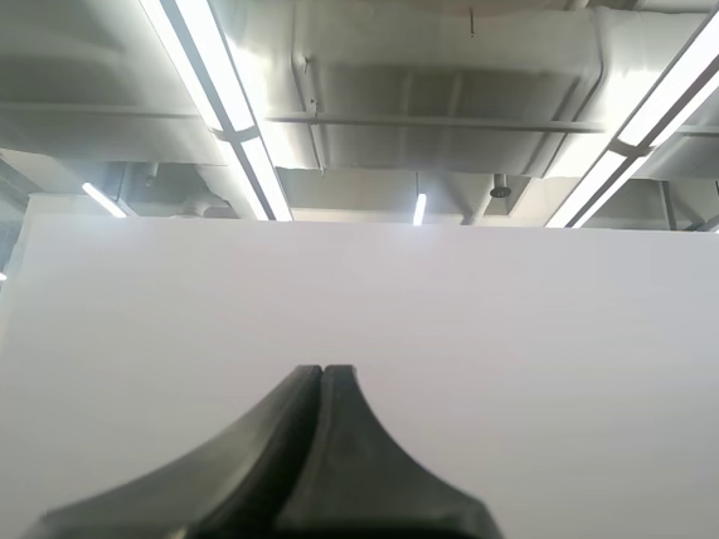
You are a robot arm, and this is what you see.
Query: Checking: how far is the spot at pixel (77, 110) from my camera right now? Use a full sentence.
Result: Measured from the camera, the spot at pixel (77, 110) is 2.57 meters away.
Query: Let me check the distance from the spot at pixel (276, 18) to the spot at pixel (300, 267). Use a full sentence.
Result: The estimated distance from the spot at pixel (300, 267) to the spot at pixel (276, 18) is 1.91 meters.
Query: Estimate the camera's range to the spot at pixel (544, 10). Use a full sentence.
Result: The distance from the camera to the spot at pixel (544, 10) is 2.19 meters.
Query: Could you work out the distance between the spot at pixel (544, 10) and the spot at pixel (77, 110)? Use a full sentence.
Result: Taking depth into account, the spot at pixel (544, 10) and the spot at pixel (77, 110) are 2.38 meters apart.
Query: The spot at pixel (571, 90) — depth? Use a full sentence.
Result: The distance from the camera to the spot at pixel (571, 90) is 2.26 meters.
